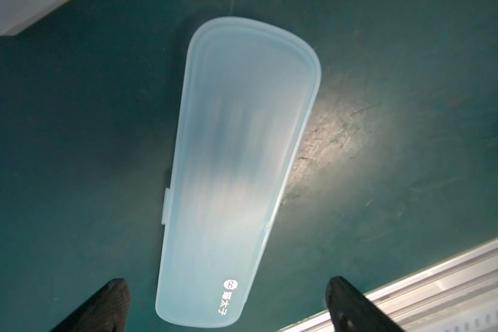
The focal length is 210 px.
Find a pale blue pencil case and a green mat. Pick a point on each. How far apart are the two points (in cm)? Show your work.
Pale blue pencil case: pixel (237, 171), depth ≈ 13.7 cm
Green mat: pixel (35, 156), depth ≈ 13.2 cm
Offset across the image ≈ 13.2 cm
Depth offset = 13.7 - 13.2 = 0.5 cm
Straight-line distance = sqrt(offset across the image^2 + depth offset^2) = sqrt(13.2^2 + 0.5^2) = 13.2 cm
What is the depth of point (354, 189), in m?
0.157
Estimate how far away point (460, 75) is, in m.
0.132
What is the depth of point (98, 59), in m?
0.114
